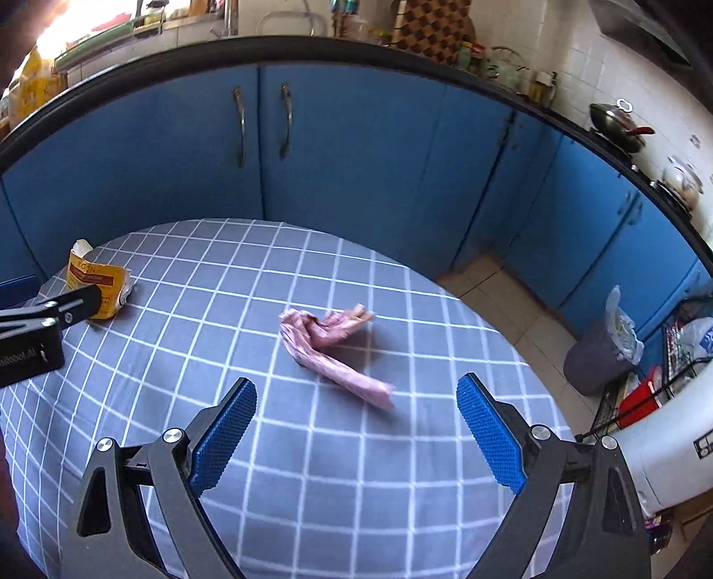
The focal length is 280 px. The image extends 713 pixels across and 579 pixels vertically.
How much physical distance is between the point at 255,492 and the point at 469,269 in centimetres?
125.6

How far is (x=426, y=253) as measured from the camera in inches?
34.19

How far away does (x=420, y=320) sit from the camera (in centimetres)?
18.2

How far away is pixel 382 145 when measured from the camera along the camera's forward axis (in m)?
0.445

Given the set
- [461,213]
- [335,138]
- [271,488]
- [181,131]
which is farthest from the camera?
[461,213]

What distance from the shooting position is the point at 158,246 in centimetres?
19.5

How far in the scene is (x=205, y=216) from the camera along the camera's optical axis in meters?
0.340

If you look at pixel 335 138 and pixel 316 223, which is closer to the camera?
pixel 335 138

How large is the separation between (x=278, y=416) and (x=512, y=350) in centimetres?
16.2

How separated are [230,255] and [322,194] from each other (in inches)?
11.86

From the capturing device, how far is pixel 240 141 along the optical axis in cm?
29.5

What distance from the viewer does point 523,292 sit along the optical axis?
115.4cm

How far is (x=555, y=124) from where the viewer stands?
691 mm

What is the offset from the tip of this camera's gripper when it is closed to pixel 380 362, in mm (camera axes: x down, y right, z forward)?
(-1, 13, 30)

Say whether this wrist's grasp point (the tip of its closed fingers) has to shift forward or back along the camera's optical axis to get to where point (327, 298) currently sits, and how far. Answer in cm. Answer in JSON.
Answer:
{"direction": "forward", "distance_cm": 5.5}

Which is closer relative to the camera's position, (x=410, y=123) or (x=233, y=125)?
(x=233, y=125)

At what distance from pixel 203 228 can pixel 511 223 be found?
1.267 m

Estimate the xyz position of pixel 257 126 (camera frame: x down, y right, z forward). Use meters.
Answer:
(-0.236, -0.133, 0.296)

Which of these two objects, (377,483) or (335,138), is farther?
(335,138)

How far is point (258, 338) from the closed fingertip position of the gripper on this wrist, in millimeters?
69

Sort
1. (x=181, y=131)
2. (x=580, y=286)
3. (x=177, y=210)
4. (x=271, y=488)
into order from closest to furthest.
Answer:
(x=271, y=488), (x=181, y=131), (x=177, y=210), (x=580, y=286)

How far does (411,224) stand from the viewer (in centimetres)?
69.4

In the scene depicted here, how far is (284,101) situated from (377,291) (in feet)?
0.984

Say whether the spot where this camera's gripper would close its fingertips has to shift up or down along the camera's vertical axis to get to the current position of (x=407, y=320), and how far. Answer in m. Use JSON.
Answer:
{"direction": "up", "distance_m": 0.024}

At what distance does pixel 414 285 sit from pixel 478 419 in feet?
0.415

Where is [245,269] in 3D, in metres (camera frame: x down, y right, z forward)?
(-0.024, -0.082, 0.191)

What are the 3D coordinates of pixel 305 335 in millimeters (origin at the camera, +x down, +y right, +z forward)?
(17, -26, 137)
